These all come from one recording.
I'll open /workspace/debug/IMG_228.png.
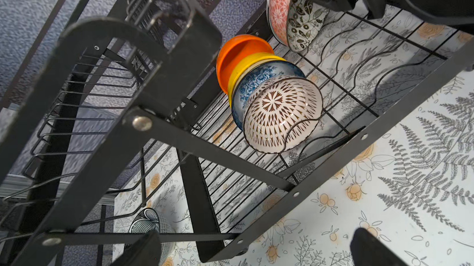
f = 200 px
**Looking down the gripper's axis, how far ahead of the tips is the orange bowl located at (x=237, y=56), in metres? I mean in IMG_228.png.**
0.264

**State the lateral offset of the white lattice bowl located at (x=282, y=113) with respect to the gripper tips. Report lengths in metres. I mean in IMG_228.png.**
right by 0.045

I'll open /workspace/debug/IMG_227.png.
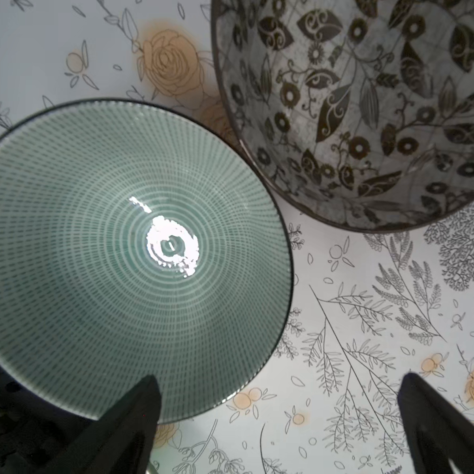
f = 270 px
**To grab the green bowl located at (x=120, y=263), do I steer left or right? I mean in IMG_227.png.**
left

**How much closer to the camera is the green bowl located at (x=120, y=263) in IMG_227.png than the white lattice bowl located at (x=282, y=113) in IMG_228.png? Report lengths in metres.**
0.170

